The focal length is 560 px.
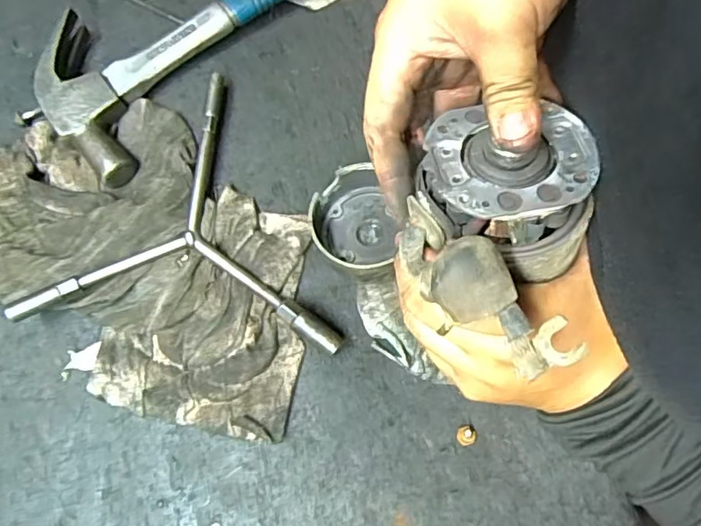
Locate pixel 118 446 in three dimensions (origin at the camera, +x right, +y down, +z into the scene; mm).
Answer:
(-159, 126, 392)

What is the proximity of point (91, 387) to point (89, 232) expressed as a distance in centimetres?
11.1

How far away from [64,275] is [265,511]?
0.220 meters

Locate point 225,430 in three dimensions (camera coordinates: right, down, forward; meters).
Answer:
(-0.085, 0.116, 0.387)

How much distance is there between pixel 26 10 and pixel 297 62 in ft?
0.754

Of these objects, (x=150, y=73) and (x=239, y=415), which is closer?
(x=239, y=415)

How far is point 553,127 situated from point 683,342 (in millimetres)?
108

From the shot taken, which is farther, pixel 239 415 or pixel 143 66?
pixel 143 66

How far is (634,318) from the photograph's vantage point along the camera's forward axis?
18.8cm

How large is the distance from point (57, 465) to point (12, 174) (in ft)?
0.723

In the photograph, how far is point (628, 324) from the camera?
0.633 ft

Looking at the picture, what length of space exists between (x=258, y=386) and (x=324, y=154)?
0.189m

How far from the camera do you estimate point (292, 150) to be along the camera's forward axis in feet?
1.477

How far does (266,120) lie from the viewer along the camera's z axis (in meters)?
0.454

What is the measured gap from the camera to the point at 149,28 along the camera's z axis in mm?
476

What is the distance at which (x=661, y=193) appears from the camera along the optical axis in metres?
0.170

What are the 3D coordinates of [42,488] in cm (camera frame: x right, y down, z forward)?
(-20.9, 15.3, 38.8)

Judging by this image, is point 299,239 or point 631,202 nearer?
point 631,202

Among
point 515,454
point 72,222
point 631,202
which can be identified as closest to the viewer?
point 631,202

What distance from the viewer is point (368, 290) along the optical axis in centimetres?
41.6

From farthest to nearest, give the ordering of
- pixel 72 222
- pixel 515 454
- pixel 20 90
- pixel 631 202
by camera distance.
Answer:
pixel 20 90 → pixel 72 222 → pixel 515 454 → pixel 631 202

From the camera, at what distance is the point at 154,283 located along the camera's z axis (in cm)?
39.7

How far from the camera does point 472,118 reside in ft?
0.801
